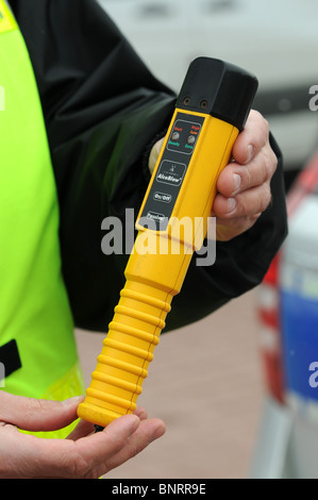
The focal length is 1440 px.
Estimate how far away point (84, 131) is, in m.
1.184
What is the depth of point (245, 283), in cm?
113.9
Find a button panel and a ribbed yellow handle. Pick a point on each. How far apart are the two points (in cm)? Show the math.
Button panel: at (171, 171), depth ≈ 96.5 cm
Ribbed yellow handle: at (126, 353), depth ≈ 95.7 cm
Offset across the image ≈ 12.5 cm
Depth offset = 96.5 - 95.7 = 0.8 cm
Total distance = √(offset across the image² + depth offset²) = √(12.5² + 0.8²) = 12.5 cm
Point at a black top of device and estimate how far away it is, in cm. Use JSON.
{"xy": [218, 90], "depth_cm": 96.1}
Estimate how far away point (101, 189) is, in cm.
115.6
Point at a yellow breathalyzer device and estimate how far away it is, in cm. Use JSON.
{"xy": [164, 233], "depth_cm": 95.9}
